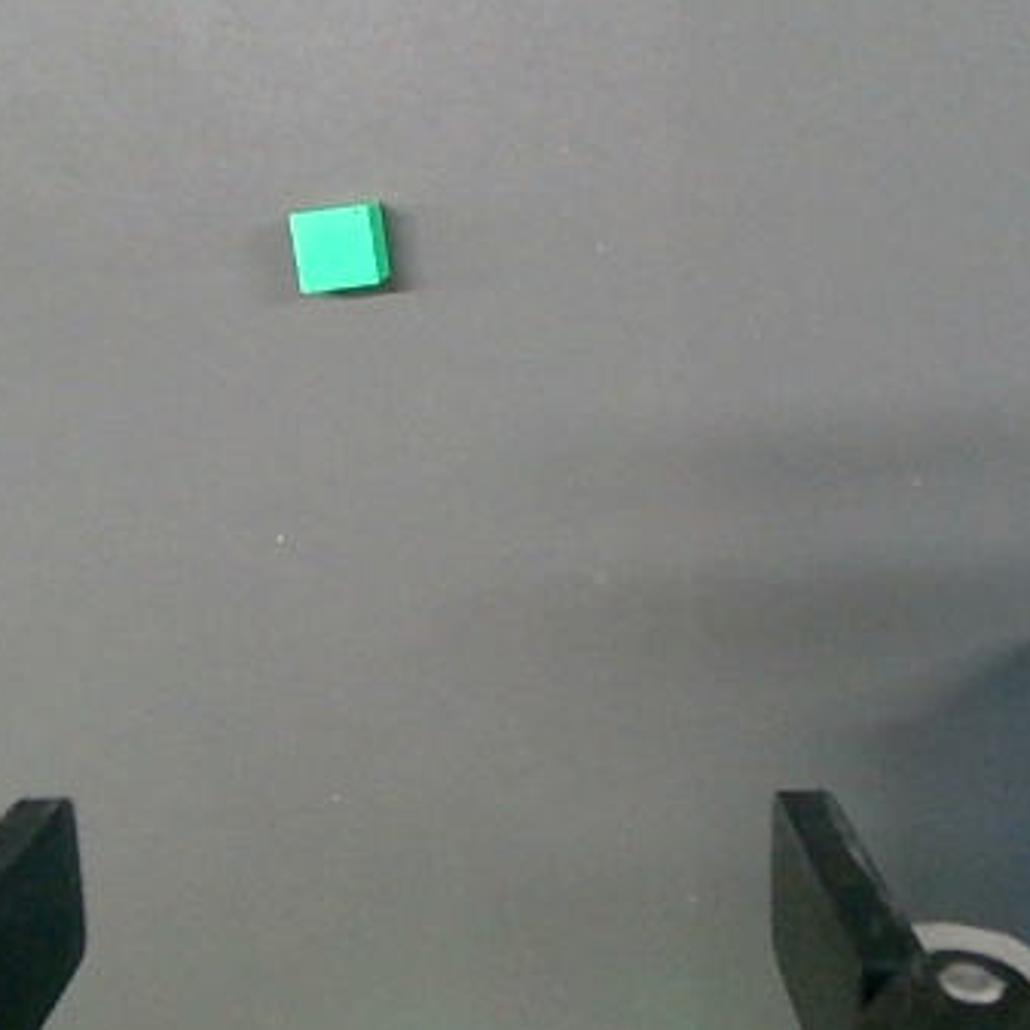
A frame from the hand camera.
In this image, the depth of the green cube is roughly 21 in.
